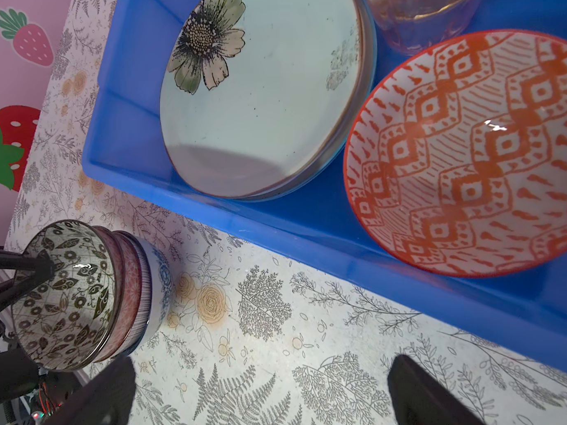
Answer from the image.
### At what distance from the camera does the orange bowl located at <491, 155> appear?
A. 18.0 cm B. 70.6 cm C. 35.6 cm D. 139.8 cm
A. 18.0 cm

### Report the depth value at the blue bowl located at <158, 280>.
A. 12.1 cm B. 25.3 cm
B. 25.3 cm

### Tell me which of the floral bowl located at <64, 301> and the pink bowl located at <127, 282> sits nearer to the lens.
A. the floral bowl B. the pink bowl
B. the pink bowl

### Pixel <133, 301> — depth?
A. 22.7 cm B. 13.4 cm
A. 22.7 cm

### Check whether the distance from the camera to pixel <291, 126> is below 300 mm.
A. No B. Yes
B. Yes

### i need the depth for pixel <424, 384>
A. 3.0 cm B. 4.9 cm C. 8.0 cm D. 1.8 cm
C. 8.0 cm

